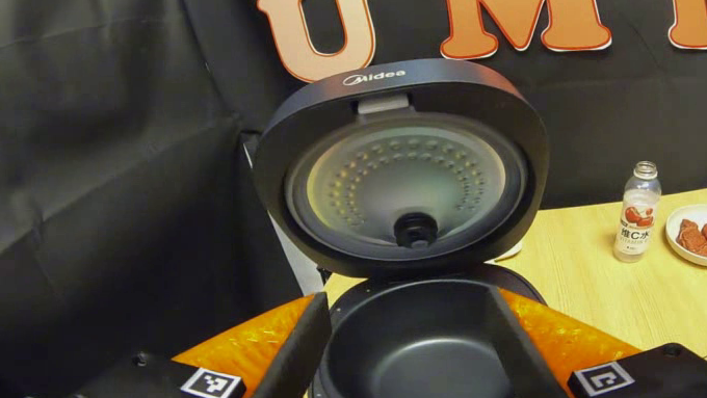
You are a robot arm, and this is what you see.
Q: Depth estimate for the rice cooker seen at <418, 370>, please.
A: approx. 35.0 cm
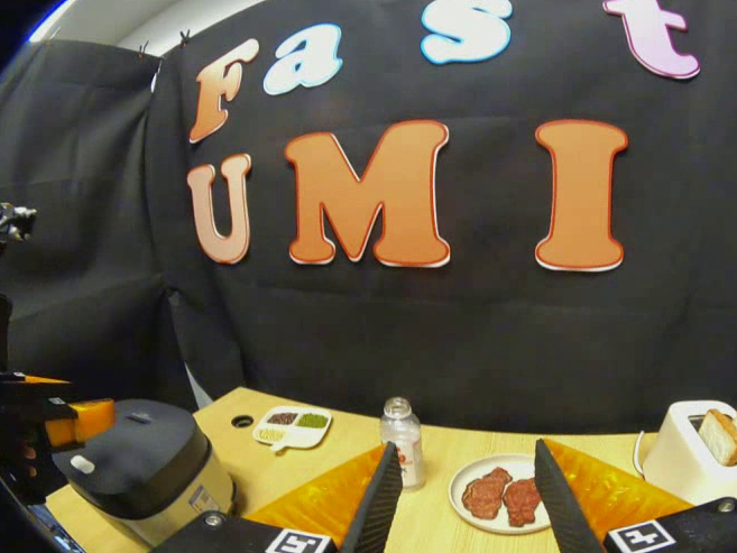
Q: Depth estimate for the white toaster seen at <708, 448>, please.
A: approx. 25.5 cm
